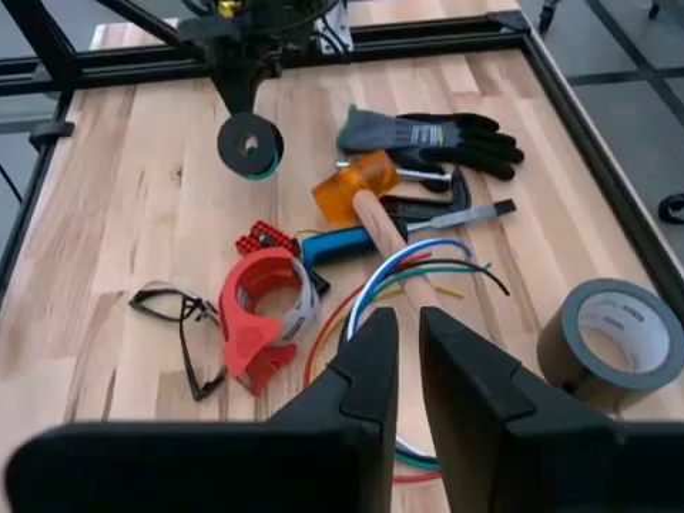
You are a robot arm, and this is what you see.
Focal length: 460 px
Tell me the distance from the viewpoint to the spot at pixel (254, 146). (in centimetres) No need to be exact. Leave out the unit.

50

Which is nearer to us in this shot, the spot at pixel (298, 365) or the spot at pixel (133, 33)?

spot at pixel (298, 365)

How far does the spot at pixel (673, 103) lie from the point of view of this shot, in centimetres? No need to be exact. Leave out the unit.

198

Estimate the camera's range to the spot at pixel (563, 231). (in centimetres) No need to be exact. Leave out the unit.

55

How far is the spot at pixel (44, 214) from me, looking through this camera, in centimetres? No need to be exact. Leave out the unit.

60

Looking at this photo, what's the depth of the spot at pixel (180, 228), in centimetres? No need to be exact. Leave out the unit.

58

